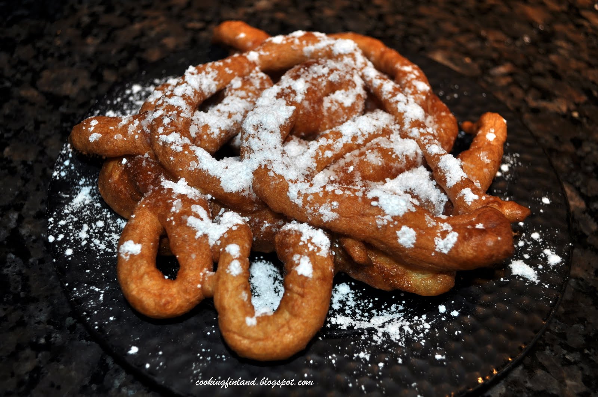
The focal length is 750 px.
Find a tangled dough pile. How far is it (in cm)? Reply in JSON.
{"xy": [296, 183], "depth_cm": 27.9}
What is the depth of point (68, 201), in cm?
31.4
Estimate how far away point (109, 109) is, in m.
0.349
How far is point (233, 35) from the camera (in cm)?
35.5
